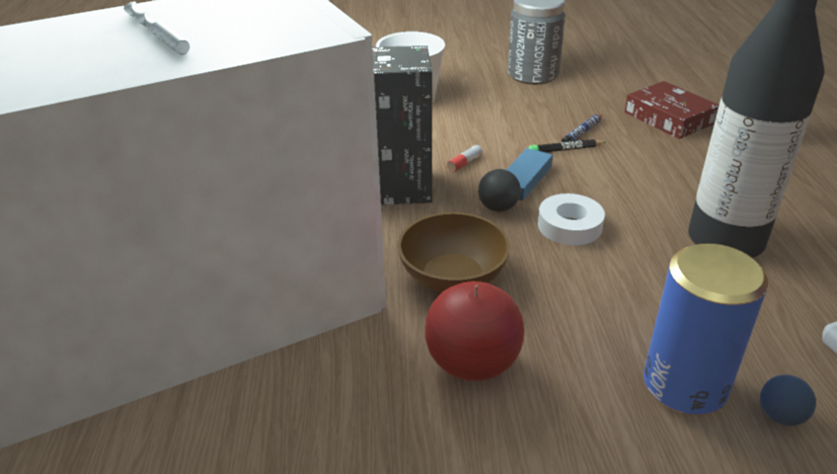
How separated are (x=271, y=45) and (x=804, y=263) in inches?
21.47

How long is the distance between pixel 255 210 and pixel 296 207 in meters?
0.033

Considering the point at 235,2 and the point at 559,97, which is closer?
the point at 235,2

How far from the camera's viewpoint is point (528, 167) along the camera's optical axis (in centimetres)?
83.3

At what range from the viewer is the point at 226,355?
60.7 centimetres

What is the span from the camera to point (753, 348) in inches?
24.55

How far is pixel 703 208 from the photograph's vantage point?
0.718 m

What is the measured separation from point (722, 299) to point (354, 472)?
28.4cm

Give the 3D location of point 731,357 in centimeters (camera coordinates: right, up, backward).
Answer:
(22.6, -8.7, -52.8)

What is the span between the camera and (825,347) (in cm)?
62.3

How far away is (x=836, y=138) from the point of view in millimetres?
911

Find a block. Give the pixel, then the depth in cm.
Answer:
[530,169], 83.0 cm

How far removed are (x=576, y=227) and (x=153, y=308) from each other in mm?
408

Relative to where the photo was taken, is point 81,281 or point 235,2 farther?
point 235,2

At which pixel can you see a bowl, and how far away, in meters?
[453, 250], 0.728 meters

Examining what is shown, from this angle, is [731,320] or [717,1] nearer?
[731,320]

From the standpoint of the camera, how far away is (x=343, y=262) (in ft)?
2.014

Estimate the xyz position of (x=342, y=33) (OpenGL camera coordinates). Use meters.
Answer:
(-0.055, 0.146, -0.523)

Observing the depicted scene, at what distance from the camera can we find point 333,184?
56.6 centimetres
